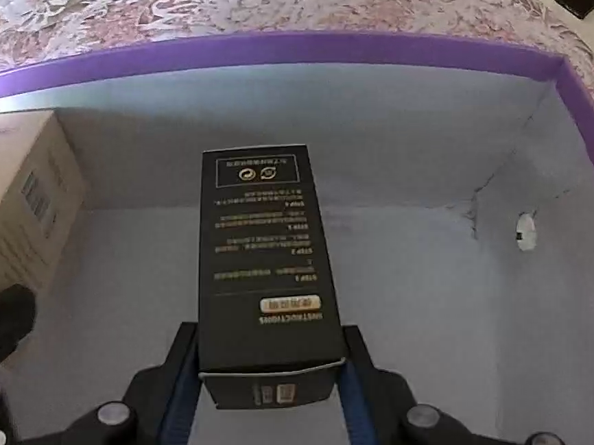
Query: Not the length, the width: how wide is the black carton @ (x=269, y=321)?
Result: 4 cm
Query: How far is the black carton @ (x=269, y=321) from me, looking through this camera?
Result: 11 cm
